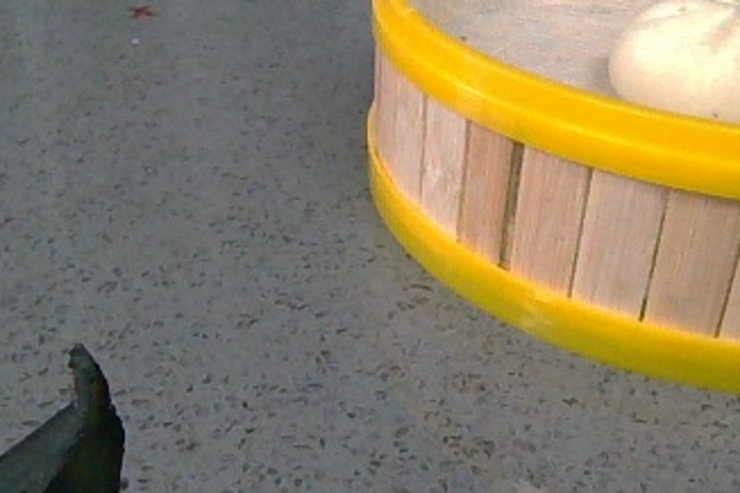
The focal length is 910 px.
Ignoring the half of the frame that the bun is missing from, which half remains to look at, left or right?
right

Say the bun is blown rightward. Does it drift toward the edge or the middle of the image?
the edge

